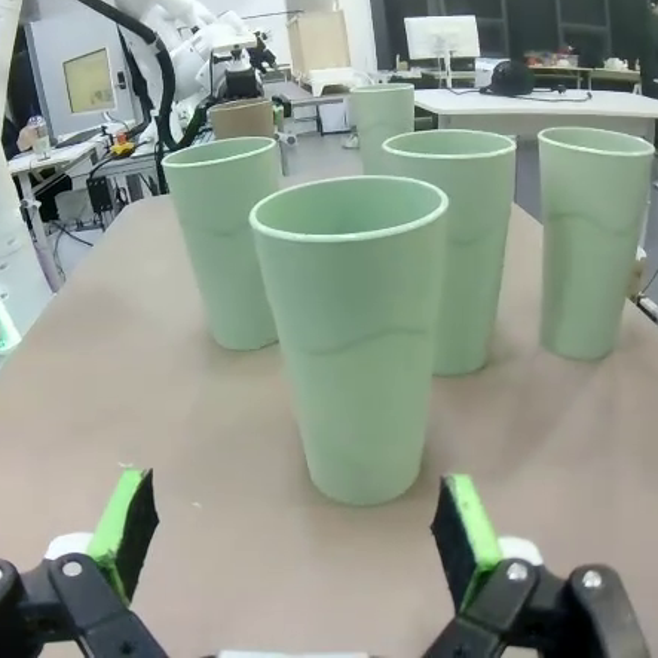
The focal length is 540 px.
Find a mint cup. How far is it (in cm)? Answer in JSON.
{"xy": [351, 248], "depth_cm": 19.6}
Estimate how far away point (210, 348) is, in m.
0.461
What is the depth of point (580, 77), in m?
5.093
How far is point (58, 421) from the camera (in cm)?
39.8
